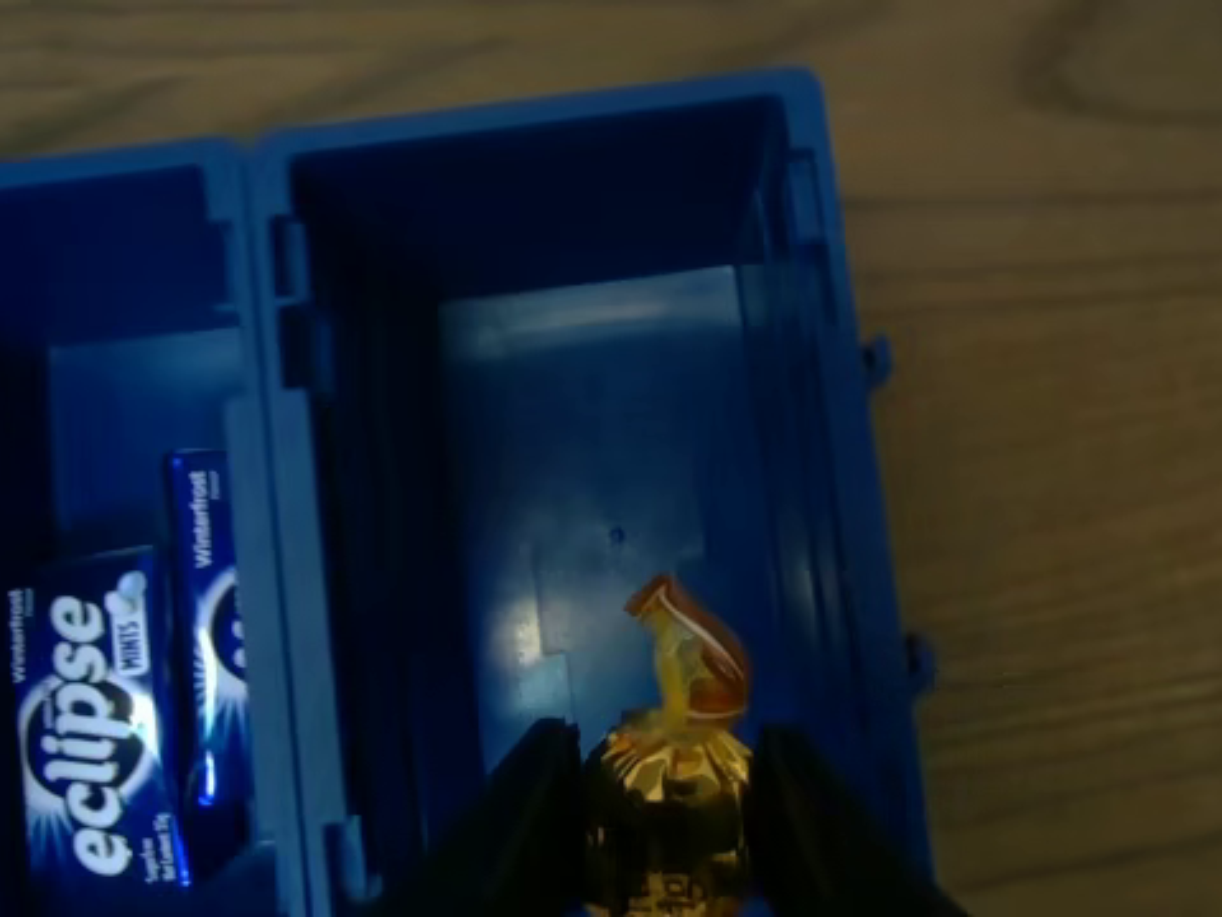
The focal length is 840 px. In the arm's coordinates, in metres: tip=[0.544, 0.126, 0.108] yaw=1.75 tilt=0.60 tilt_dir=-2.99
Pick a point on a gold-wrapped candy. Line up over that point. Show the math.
Gold-wrapped candy: at (683, 668)
Where the gripper would land: (680, 722)
Gap right in the image ≈ 0.000 m
Gap up in the image ≈ 0.008 m
Image right, in the arm's axes = (cos(yaw), sin(yaw)) = (cos(1.75), sin(1.75)) = (-0.178, 0.984)
Image up, in the arm's axes = (-sin(yaw), cos(yaw)) = (-0.984, -0.178)
Move = gap right × image right + gap up × image up = 0.000 × (-0.178, 0.984) + 0.008 × (-0.984, -0.178) = (-0.008, -0.001) m
New position = tip + move = (0.544, 0.126) + (-0.008, -0.001) = (0.536, 0.125) m
Length of the move = √((-0.008)² + (-0.001)²) = 0.008 m
Lined up before moving (within 0.02 m)? 0.008 < 0.02, so yes
